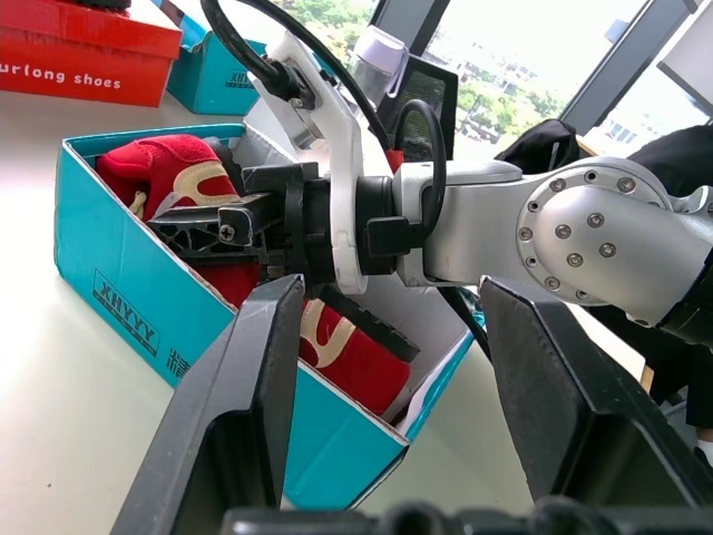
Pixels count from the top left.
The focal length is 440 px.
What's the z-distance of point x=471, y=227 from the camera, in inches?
Looks like 7.4in.

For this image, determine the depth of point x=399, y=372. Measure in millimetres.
About 224mm from the camera.

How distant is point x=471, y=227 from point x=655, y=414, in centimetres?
13.2cm or so.

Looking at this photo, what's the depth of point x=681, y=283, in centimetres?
Its depth is about 16.7cm.

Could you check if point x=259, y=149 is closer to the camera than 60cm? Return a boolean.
True

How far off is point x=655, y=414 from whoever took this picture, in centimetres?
Close to 6.1cm.

